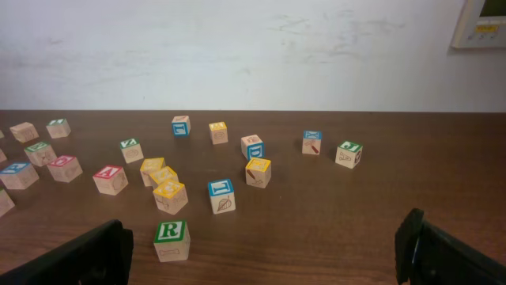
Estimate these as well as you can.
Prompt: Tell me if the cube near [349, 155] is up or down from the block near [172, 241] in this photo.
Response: up

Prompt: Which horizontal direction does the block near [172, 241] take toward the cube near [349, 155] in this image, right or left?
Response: right

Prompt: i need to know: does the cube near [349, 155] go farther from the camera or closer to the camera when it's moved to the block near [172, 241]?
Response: closer

